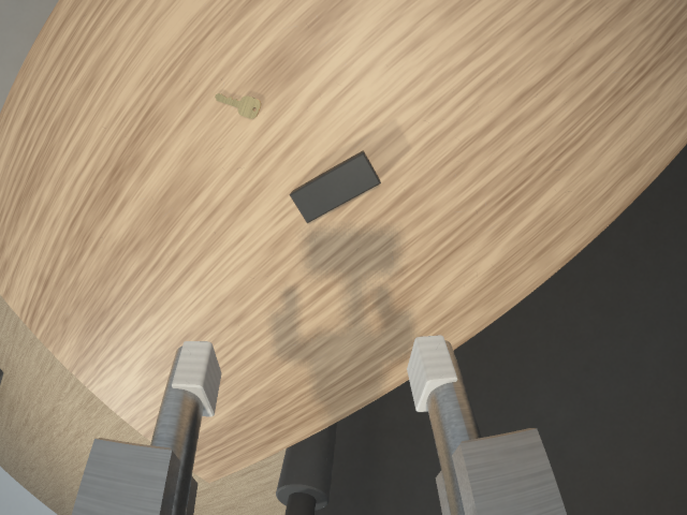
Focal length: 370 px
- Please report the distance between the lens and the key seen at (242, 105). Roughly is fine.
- 322 mm
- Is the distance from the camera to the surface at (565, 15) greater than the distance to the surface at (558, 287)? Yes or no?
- No
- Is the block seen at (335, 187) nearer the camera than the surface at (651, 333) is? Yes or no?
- Yes
